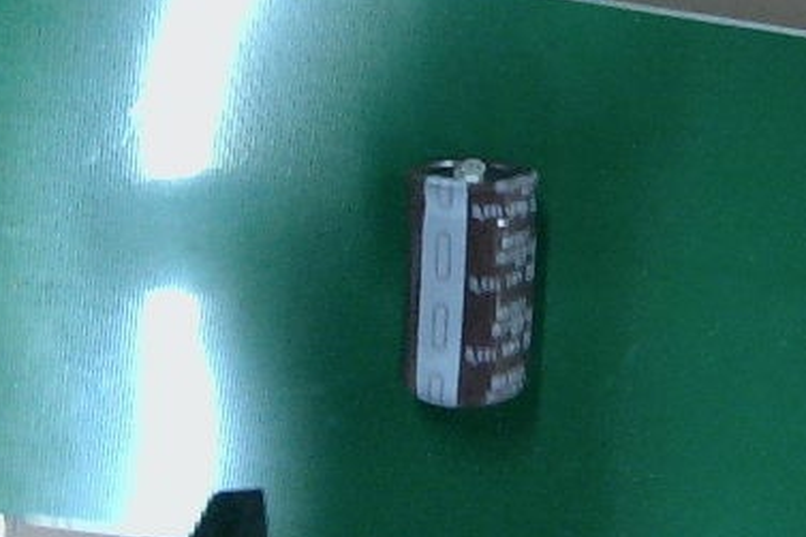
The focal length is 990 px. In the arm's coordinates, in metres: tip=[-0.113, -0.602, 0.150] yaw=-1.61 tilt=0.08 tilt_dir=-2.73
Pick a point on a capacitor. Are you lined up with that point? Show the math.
Capacitor: pixel (471, 302)
Spot straight below the gripper: (525, 335)
Error right in the image ~ -0.013 m
Error up in the image ~ 0.010 m
Image right, in the arm's axes = (cos(yaw), sin(yaw)) = (cos(-1.61), sin(-1.61)) = (-0.039, -0.999)
Image up, in the arm's axes = (-sin(yaw), cos(yaw)) = (0.999, -0.039)
Move = error right * image right + error up * image up = -0.013 * (-0.039, -0.999) + 0.010 * (0.999, -0.039) = (0.010, 0.013) m
Goal = tip + move = (-0.113, -0.602) + (0.010, 0.013) = (-0.103, -0.589) m
Length of the move = sqrt(0.010**2 + 0.013**2) = 0.016 m
Lined up (within 0.02 m)? 0.016 < 0.02, so yes
